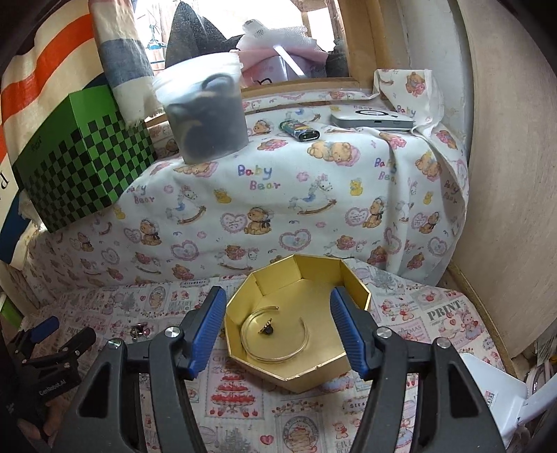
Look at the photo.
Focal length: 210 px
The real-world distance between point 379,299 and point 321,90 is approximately 28.3 cm.
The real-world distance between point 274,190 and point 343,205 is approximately 7.1 cm.
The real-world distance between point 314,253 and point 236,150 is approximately 14.8 cm.
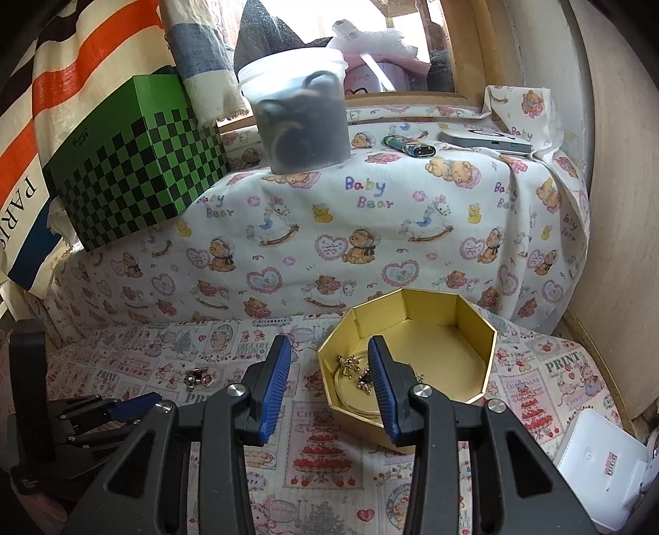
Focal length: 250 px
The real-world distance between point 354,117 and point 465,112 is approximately 14.2 cm.
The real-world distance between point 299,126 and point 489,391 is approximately 26.0 cm.
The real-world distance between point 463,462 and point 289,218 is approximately 22.9 cm.
